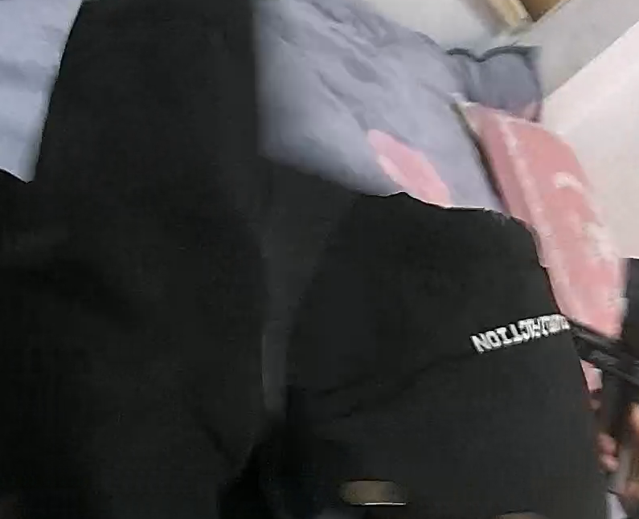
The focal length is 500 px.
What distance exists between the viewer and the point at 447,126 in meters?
0.84

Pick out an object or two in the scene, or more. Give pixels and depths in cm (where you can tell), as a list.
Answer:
- black garment (140, 239)
- pink pillow (551, 216): 81.6 cm

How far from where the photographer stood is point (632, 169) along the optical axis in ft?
3.31

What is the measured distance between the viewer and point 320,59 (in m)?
0.56

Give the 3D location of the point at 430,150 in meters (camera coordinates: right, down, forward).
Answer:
(0.163, -0.153, 0.689)

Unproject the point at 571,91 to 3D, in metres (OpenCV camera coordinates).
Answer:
(0.606, -0.380, 1.007)

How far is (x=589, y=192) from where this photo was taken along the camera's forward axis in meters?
0.93

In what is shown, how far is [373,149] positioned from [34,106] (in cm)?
38.0

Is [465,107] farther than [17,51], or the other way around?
[465,107]

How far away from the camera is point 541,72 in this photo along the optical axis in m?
1.01

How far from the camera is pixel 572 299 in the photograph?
75.2 cm

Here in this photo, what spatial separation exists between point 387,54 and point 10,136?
729mm

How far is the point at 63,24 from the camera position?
245mm

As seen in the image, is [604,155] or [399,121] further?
[604,155]

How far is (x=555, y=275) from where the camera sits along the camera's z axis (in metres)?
0.77

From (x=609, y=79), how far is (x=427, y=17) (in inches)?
18.75

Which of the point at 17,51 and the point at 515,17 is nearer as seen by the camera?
the point at 17,51

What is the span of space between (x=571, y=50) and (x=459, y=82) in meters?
0.30
